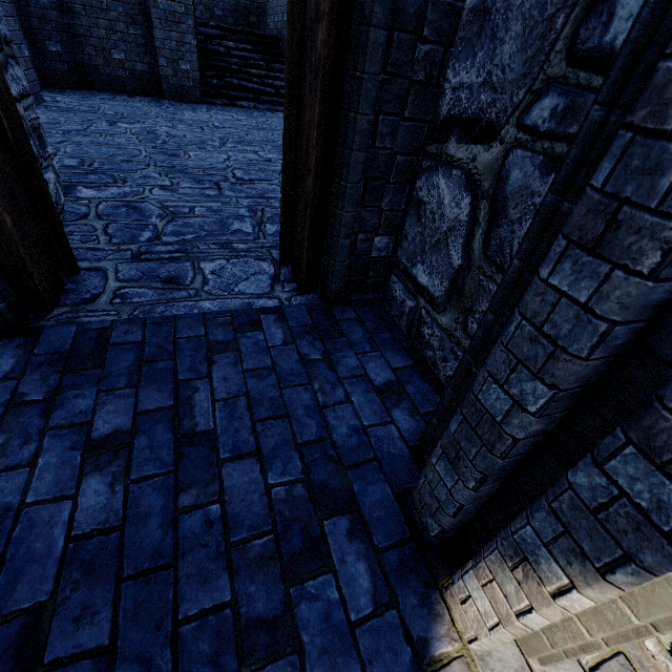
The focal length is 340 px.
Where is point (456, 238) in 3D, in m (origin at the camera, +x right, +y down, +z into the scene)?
(0.69, -0.56, 1.93)

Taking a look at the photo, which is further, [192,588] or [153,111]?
[153,111]

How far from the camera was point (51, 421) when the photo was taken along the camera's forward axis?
63.9 inches

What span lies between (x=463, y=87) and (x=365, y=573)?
233 centimetres

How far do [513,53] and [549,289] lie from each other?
1.35m

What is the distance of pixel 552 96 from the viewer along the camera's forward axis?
1.33 m

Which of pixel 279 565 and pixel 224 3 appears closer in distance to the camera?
pixel 279 565

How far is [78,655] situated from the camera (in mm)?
1043

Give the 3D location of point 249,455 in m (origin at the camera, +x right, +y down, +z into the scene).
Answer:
(-0.42, 0.58, 1.63)

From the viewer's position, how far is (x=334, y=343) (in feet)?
7.72

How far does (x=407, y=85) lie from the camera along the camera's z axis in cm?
198

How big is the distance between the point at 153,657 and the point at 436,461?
1.12 metres

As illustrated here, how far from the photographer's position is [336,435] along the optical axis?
1782 millimetres

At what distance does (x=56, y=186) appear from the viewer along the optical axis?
3041 mm

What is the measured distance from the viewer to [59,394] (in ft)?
5.72

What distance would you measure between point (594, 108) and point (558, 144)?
645 millimetres

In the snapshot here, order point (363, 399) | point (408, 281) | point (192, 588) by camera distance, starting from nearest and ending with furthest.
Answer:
point (192, 588) → point (363, 399) → point (408, 281)

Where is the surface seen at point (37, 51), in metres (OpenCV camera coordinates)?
(-6.96, -6.61, 7.82)

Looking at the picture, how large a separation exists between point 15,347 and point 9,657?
1560 mm

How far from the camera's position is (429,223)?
2135 mm

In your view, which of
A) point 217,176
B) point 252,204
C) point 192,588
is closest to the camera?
point 192,588

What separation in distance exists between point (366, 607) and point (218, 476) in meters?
0.80

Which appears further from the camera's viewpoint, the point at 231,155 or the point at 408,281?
the point at 231,155
